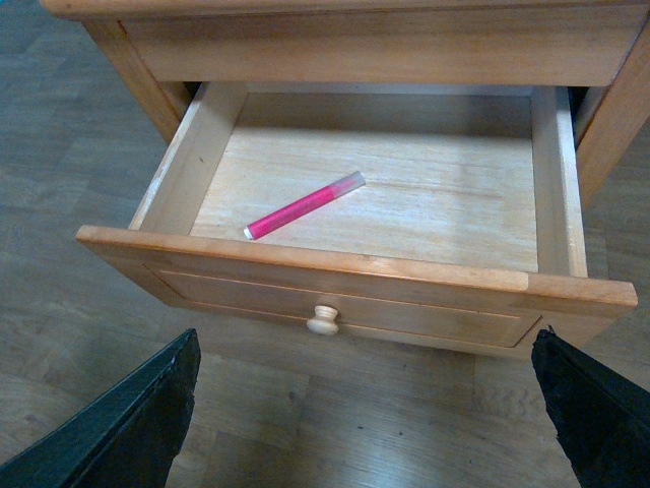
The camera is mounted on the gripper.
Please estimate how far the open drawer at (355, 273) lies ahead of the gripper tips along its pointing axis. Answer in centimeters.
About 13.6 centimeters
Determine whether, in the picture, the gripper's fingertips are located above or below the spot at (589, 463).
Above
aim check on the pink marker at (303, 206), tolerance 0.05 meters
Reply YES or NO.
NO
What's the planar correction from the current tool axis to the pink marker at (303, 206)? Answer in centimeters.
Left: 3.1 centimeters, down: 9.5 centimeters
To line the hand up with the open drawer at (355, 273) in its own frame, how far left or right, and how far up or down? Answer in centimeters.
Right: 1.1 centimeters, down: 7.1 centimeters
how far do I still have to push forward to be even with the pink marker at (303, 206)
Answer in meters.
About 0.291 meters
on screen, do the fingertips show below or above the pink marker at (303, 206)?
Below
